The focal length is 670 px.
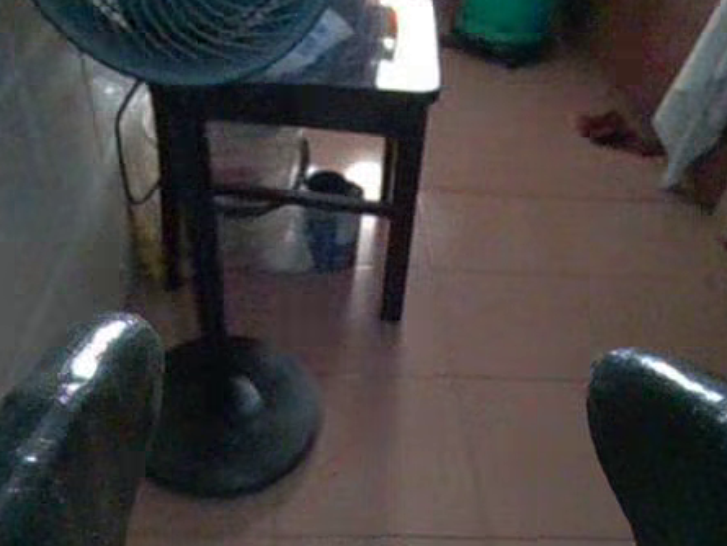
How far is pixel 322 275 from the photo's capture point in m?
1.172

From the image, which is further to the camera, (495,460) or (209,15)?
(495,460)

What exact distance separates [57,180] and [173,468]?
388mm

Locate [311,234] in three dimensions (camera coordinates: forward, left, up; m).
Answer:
(1.115, 0.088, 0.062)

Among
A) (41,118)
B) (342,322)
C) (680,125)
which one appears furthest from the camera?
(680,125)

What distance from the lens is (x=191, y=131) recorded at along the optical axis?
65.1cm

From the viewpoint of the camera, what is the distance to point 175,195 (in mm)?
957

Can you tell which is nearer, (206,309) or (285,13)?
(285,13)

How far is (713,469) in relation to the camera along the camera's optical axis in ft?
0.239

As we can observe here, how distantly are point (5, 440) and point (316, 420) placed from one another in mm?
881

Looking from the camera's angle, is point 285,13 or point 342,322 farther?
point 342,322

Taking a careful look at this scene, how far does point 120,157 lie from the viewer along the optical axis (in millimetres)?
922

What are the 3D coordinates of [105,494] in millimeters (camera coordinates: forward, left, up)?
(77, 31, -27)

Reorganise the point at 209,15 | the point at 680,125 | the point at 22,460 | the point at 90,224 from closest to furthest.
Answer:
the point at 22,460
the point at 209,15
the point at 90,224
the point at 680,125

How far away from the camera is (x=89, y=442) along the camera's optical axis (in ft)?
0.232

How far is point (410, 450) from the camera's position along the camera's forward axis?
92.9cm

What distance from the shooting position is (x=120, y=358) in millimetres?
83

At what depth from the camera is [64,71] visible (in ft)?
2.534

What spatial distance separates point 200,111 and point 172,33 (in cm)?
14.8

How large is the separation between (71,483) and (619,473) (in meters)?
0.072

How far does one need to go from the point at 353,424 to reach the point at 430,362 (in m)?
0.172

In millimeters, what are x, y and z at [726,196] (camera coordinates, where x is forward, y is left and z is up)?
(1341, -709, 147)

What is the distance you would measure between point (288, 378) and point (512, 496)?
0.352 m
